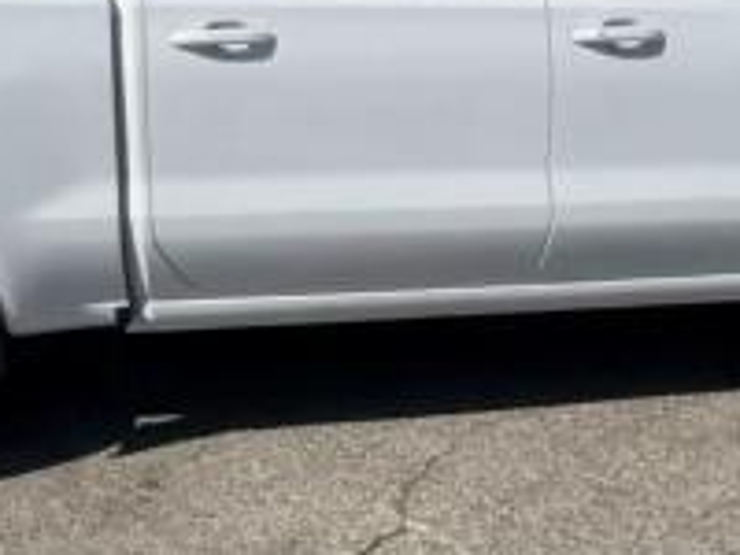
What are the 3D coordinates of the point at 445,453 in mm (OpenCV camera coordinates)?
(211, 498, 3874)

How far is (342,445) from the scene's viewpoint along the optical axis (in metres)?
3.94

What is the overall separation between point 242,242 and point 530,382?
4.27ft

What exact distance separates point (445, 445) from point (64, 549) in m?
1.17

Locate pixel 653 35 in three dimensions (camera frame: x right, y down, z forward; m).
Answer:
(0.79, -0.69, 3.71)

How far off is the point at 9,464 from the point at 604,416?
1799mm

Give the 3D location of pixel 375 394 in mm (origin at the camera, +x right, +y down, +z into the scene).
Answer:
(11, 375, 4384)

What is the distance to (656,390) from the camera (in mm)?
4376

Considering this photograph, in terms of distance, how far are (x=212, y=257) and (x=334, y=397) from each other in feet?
3.06

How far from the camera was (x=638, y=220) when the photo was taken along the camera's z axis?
3849 mm

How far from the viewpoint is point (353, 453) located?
153 inches

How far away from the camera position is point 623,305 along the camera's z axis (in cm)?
403

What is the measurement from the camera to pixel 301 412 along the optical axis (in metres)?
4.23

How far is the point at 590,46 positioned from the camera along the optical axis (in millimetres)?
3669

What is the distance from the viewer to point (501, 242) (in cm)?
377

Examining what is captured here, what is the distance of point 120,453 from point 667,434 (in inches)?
63.6

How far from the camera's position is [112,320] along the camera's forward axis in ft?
12.0
